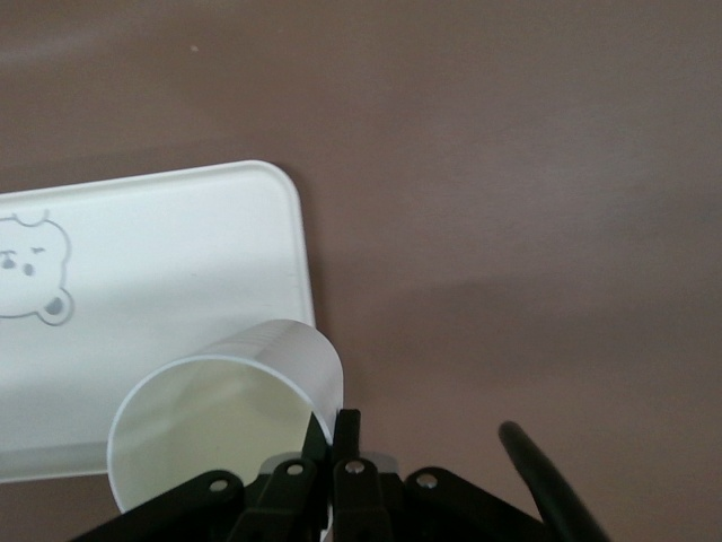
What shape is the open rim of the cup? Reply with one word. Round
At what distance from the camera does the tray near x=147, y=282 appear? I'd say 33.1 cm.
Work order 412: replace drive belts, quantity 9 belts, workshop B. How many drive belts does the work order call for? 9 belts
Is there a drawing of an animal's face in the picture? Yes, there is.
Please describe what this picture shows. A black gripper is at a white cup lying on its side by a white tray with a cartoon animal face on it, all on a brown surface.
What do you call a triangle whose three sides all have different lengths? It is called a scalene triangle.
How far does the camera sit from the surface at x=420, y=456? Depth: 32.9 cm.
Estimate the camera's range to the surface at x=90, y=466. 34.3 cm or so.
